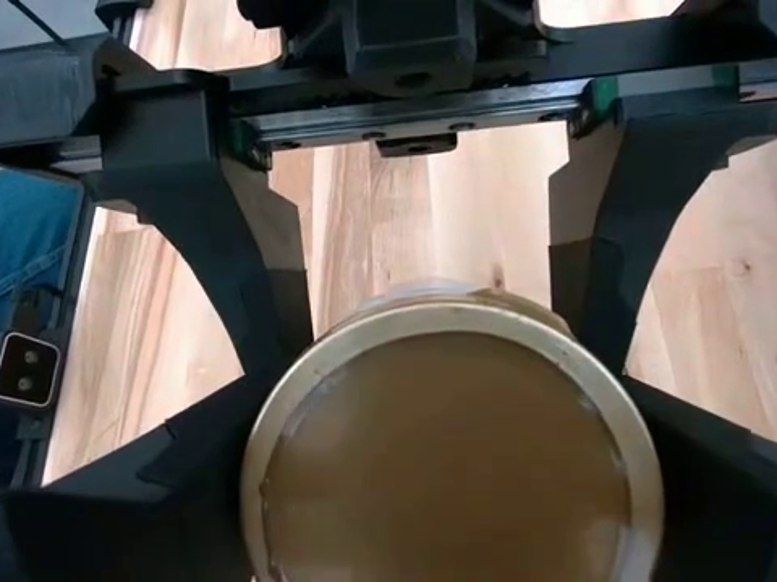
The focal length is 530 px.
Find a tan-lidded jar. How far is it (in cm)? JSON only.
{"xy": [450, 461], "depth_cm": 7.2}
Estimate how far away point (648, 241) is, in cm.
10.6
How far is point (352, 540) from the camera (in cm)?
7.3
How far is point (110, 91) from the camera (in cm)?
9.7
